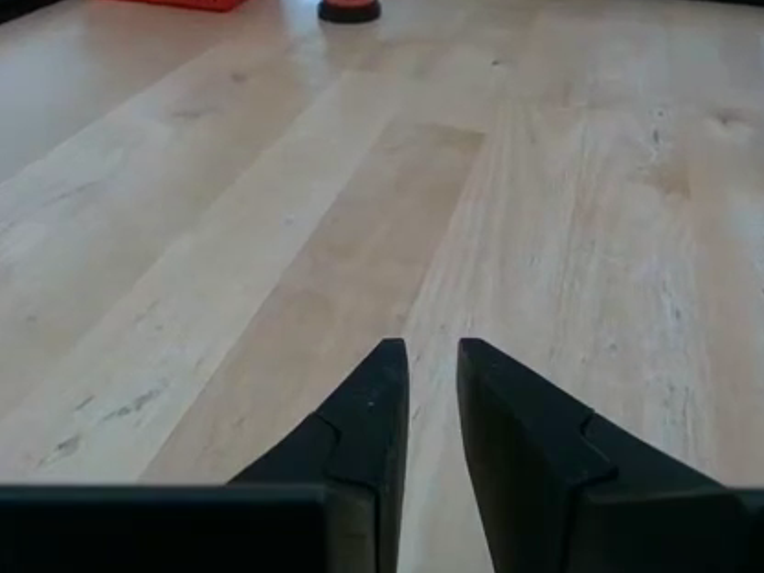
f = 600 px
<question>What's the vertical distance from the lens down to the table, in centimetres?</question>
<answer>around 14.0 cm</answer>
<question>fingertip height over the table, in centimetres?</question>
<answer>around 5.5 cm</answer>
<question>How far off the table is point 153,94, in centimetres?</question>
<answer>around 0.0 cm</answer>
